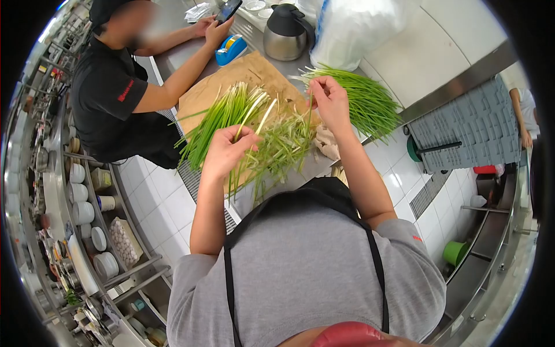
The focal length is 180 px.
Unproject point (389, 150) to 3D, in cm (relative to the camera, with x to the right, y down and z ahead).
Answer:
(104.2, -25.2, 134.7)

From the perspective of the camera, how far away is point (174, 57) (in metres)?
0.499

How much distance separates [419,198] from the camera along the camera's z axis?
1.351 meters

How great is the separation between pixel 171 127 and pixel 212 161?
2.679 feet

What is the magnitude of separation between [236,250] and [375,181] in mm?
268

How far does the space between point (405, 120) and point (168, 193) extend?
5.476 ft

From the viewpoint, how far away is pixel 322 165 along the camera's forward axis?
0.472 metres

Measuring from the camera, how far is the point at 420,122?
3.440 ft

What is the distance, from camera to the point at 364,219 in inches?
12.83

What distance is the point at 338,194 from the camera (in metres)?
0.468

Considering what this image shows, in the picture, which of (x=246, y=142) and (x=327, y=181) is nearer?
(x=246, y=142)

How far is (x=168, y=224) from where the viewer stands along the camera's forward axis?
137.0 cm

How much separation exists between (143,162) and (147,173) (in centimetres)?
13.2

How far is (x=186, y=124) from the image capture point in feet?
1.562

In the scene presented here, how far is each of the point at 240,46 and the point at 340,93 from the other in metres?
0.395

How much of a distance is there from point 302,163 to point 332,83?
23.7 cm

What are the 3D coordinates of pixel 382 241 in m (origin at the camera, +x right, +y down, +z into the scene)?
(0.145, 0.084, 0.195)

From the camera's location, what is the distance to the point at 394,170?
1409 millimetres

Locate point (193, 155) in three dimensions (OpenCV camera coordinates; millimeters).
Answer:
(-218, -64, 448)
